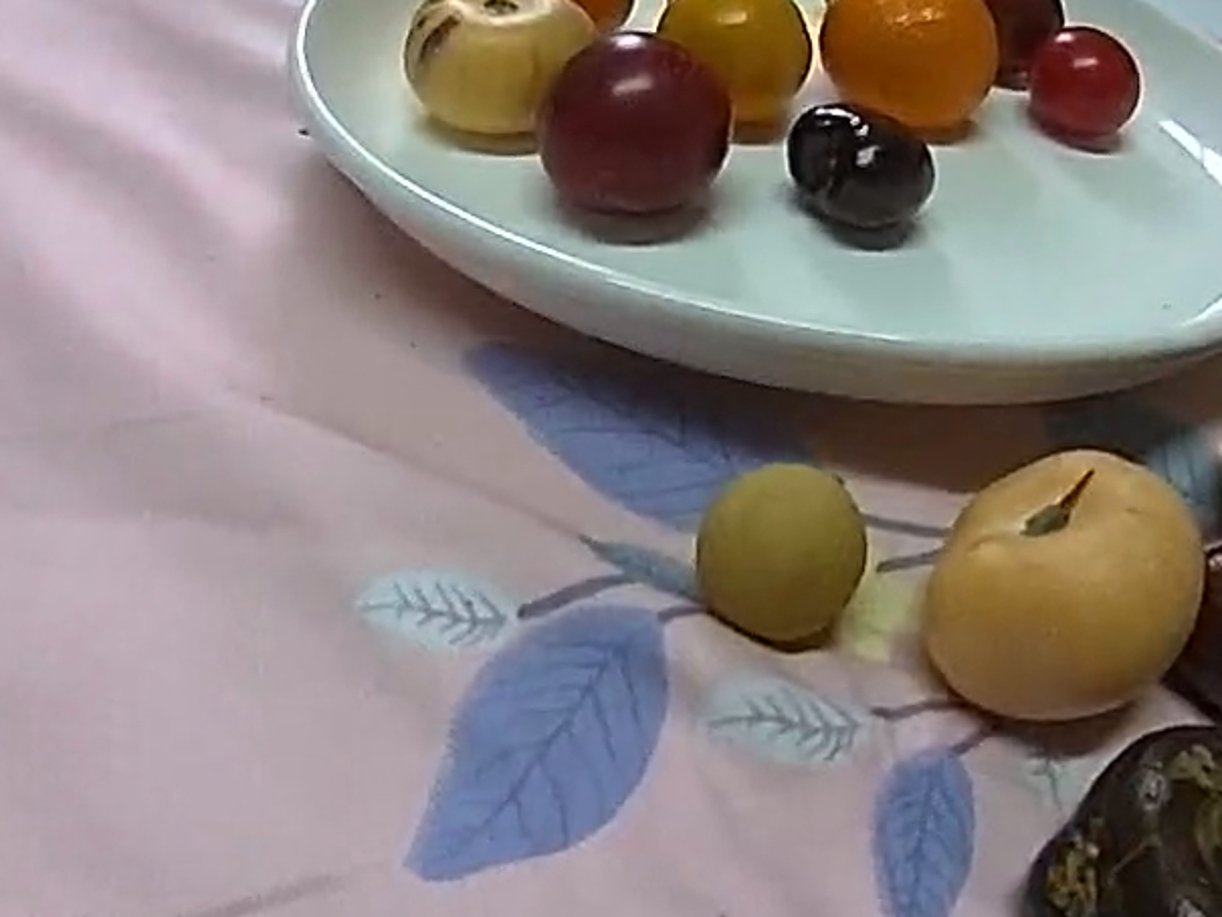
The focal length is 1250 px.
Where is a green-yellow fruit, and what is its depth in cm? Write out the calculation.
Pixel: (776, 550)
Edges: (740, 631), (821, 468)
Apparent size = √((821 − 740)² + (631 − 468)²) = 182 px
Physical size ≈ 2.7 cm
Distance = focal length × physical size / apparent size = 1250 × 2.7 / 182 = 18.5 cm
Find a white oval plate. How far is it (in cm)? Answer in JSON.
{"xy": [1047, 277], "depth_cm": 25.7}
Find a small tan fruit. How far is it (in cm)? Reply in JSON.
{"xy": [485, 49], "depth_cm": 25.9}
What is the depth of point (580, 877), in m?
0.162
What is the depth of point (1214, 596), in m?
0.179
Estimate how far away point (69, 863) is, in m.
0.158
